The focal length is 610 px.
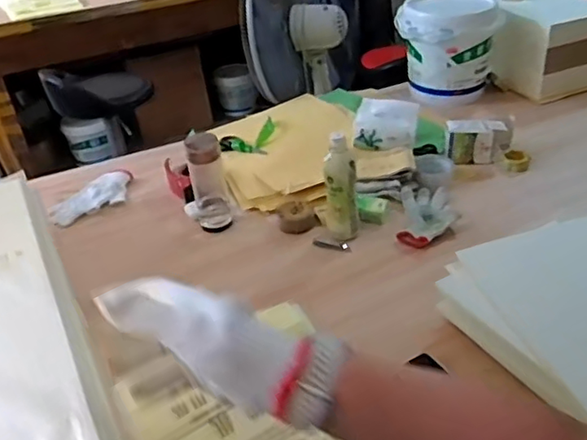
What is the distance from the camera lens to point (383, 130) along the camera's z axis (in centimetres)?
132.3

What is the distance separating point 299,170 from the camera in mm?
1349

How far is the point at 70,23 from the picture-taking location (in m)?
2.521

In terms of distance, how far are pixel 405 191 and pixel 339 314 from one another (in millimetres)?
294

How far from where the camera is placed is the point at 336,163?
1073 mm

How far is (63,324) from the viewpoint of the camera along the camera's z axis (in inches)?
17.37

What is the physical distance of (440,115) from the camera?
1641mm

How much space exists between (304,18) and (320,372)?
1.356m

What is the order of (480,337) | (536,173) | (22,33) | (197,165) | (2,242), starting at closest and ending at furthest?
(2,242) → (480,337) → (197,165) → (536,173) → (22,33)

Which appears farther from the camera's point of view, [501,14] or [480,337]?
[501,14]

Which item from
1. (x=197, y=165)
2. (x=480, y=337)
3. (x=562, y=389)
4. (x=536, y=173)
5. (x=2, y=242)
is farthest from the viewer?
(x=536, y=173)

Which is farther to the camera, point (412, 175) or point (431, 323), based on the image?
point (412, 175)

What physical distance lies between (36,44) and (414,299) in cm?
215.1

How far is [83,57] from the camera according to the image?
2619 mm

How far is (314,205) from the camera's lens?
1.219m

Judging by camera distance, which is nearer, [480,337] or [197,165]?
[480,337]

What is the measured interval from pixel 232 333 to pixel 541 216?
1095 millimetres

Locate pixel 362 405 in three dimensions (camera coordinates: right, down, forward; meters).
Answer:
(0.046, 0.121, 0.403)

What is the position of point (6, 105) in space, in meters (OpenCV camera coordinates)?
(-1.177, -0.478, 2.572)

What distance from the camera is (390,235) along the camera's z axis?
1148 millimetres

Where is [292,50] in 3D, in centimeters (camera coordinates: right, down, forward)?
(-0.1, -46.7, 164.6)

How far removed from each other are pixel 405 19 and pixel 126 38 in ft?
4.936

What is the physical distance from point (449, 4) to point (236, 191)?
74.4 centimetres
